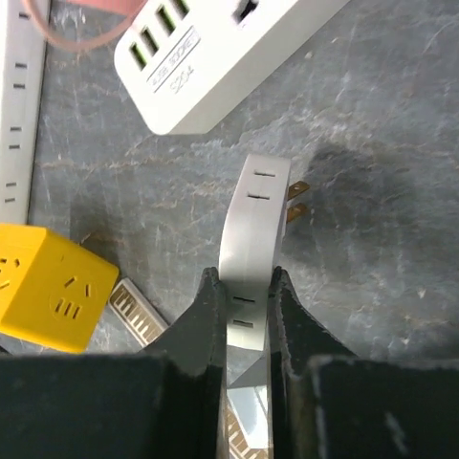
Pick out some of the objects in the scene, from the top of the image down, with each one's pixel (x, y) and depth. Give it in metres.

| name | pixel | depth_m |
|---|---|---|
| white usb power strip | [185, 65] | 0.170 |
| beige slotted strip | [127, 302] | 0.265 |

